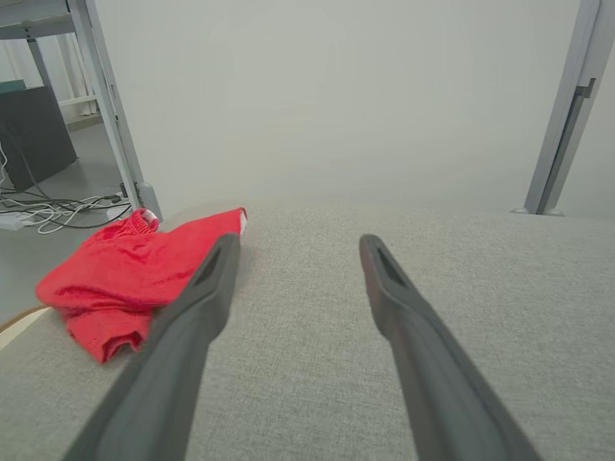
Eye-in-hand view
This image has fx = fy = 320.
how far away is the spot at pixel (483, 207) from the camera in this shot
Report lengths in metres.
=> 0.687 metres
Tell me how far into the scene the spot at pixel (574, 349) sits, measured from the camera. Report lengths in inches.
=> 8.3 inches
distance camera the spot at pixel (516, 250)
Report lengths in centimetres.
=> 32.1 centimetres
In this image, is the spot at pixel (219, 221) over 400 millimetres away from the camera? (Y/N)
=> N
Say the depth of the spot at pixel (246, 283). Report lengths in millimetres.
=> 300 millimetres
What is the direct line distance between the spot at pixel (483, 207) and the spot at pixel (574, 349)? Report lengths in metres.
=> 0.535 metres
